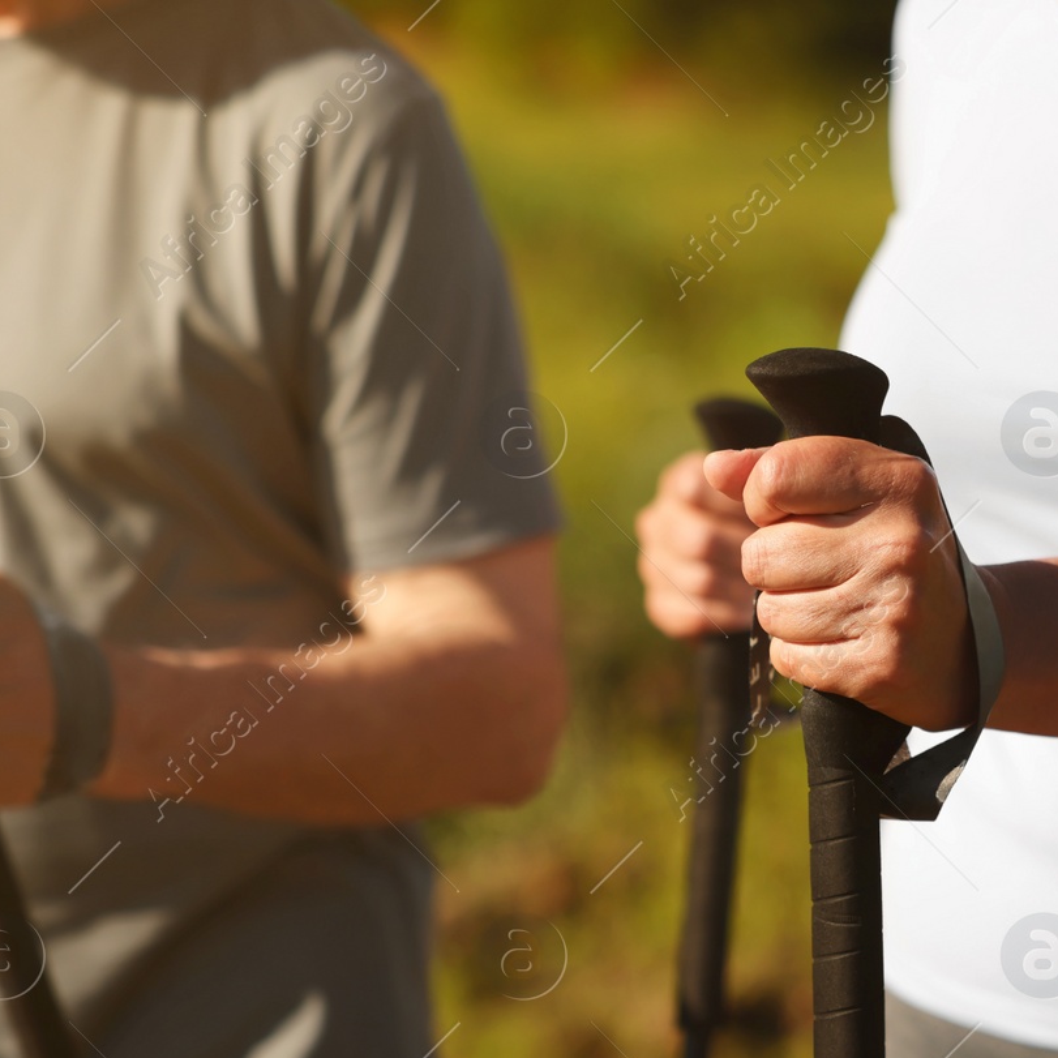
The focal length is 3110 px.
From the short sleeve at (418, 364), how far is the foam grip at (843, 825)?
about 0.42 m
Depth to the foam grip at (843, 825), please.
about 1.03 m
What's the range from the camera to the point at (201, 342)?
about 1.34 m
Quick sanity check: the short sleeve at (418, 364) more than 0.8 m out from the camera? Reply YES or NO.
YES
